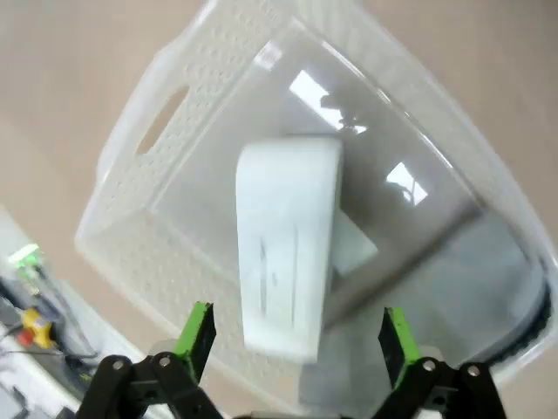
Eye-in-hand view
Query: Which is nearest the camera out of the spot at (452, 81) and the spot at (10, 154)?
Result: The closer one is the spot at (452, 81).
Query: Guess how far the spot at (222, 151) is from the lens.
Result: Close to 9.0 in.
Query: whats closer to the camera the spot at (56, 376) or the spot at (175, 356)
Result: the spot at (175, 356)
